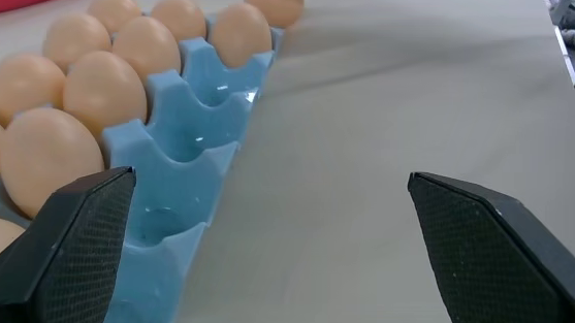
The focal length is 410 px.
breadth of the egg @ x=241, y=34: 4 centimeters
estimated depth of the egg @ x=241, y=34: 27 centimeters
